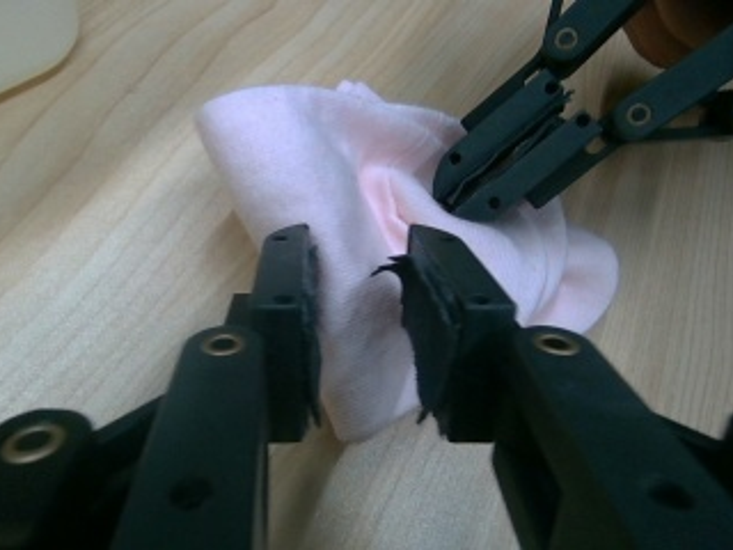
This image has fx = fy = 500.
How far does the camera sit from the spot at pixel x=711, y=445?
About 0.061m.
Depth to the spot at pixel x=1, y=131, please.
About 0.130m.
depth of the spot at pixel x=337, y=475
About 0.108m.
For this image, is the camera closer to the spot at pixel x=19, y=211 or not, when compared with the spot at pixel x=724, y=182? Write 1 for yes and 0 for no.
1
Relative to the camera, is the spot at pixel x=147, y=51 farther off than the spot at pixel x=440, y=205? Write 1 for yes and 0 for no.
1
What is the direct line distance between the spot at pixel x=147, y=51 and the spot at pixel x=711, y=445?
About 0.178m.
